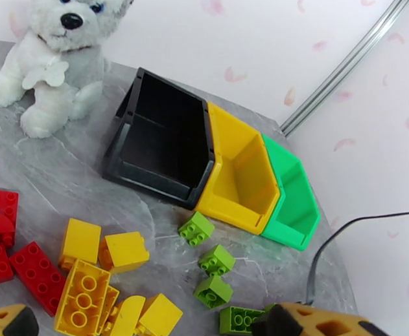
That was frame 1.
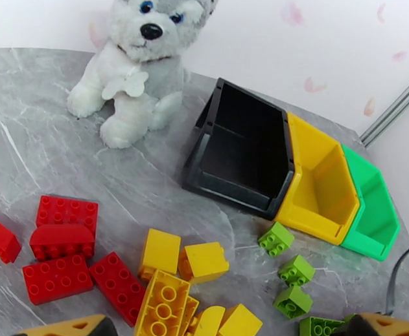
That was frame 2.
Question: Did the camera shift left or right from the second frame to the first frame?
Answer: right

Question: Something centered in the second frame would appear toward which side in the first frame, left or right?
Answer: left

